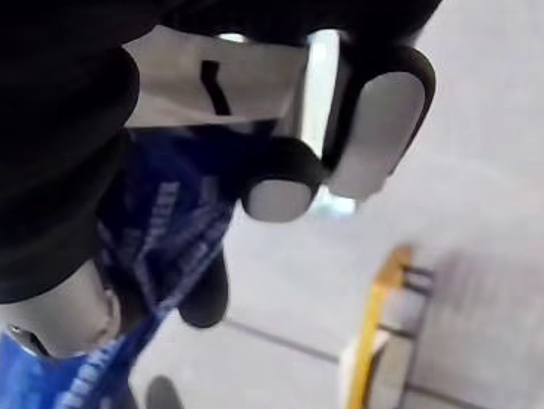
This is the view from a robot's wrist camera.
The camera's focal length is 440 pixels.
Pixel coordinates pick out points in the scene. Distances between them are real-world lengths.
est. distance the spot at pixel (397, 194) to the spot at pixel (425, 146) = 5.9 cm
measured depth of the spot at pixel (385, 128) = 10.7 cm
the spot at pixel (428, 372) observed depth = 54.6 cm
